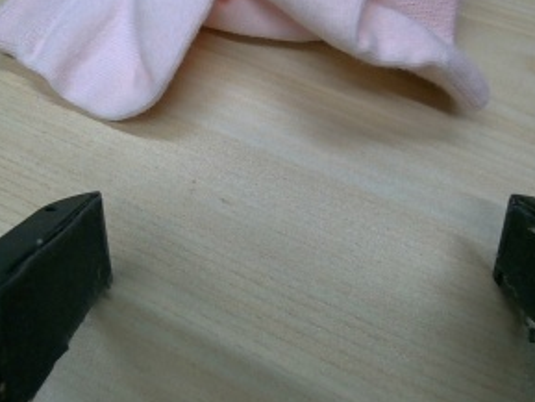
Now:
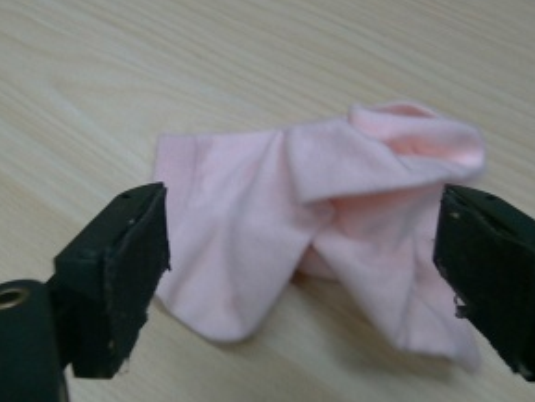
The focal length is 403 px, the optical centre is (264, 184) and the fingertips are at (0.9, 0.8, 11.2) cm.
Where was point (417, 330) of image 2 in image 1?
[387, 38]
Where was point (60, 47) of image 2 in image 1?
out of view
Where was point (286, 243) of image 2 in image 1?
out of view
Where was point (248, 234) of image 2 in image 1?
out of view
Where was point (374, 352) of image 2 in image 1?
[346, 117]
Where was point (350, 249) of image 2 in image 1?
out of view
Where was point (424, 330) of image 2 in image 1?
[398, 38]
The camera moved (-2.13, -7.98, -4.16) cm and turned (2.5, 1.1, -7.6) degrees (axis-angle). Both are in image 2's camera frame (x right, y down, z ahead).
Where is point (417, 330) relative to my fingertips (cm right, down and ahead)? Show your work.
In image 1: (387, 38)
Lens distortion: small
Corrected for the turn = (387, 38) rotated by (-2.5, -1.1, 7.6) degrees = (394, 75)
Parallax in y = 75 - 330 = -255 px
Pixels from centre = 75 - 184 = -109 px
Depth = (focal length × move down - pixels from centre × move ahead) / parallax = (403 × (-7.98) - (-109) × (-4.16)) / (-255) = (-3215.94 - 453.44) / (-255) = -3669.38 / (-255) = 14.4 cm
Right of the camera = (x - centre x) × depth / focal length = (417 - 264) × 14.4 / 403 = 5.5 cm
Down from the camera = (y - centre y) × depth / focal length = (330 - 184) × 14.4 / 403 = 5.2 cm
From the fingertips = (right, down, depth) - fingertips = (5.5, 5.2, 14.4) - (0.9, 0.8, 11.2) = (4.6, 4.4, 3.2) cm
Between the fingers? no
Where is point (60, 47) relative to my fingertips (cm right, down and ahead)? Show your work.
In image 1: out of view, so can't triangulate
Depth ≈ 22.5 cm
Right of the camera = (x - centre x) × depth / focal length = (60 - 264) × 22.5 / 403 = -11.4 cm
Down from the camera = (y - centre y) × depth / focal length = (47 - 184) × 22.5 / 403 = -7.6 cm
From the fingertips = (right, down, depth) - fingertips = (-11.4, -7.6, 22.5) - (0.9, 0.8, 11.2) = (-12.3, -8.4, 11.3) cm
Between the fingers? no
